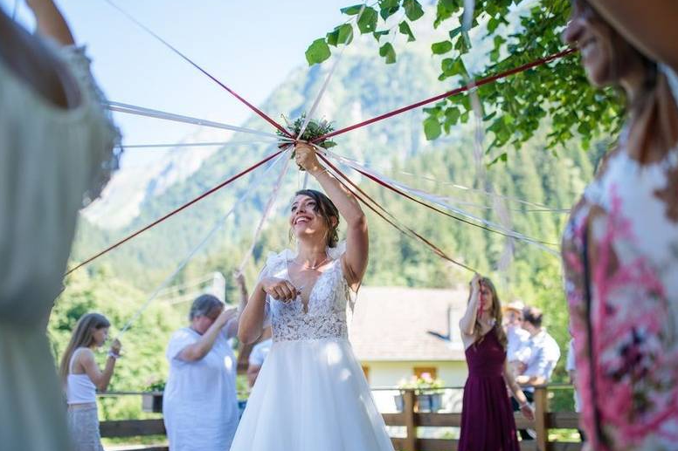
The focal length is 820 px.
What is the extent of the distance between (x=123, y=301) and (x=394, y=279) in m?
32.8

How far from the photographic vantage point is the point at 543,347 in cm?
959

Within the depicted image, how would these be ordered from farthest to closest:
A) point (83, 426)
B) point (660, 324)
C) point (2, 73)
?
1. point (83, 426)
2. point (660, 324)
3. point (2, 73)

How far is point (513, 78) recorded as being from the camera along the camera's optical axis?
21.3 feet

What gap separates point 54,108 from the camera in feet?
4.28

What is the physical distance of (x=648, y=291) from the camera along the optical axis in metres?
1.45

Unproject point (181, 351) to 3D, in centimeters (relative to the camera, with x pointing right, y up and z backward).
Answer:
(-137, -110, -710)

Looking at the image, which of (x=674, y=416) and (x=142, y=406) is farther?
(x=142, y=406)

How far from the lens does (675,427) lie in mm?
1410

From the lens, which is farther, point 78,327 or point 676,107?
point 78,327

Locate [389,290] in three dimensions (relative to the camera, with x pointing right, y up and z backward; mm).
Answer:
(3443, -4442, -56358)

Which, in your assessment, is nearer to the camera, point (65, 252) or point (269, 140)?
point (65, 252)

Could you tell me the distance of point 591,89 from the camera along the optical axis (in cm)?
707

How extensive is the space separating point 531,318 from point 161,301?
51.4 meters

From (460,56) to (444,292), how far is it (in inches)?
2069

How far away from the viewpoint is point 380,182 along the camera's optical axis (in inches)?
172

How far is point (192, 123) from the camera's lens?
392 centimetres

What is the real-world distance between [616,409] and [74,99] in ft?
3.56

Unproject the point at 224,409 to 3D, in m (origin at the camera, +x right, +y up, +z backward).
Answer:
(-0.99, -1.60, -7.08)

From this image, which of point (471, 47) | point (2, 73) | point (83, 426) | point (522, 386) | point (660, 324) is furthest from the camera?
point (522, 386)

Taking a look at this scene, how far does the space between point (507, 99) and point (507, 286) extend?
3.45 meters

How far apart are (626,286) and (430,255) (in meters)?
76.8

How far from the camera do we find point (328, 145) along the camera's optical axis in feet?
16.0
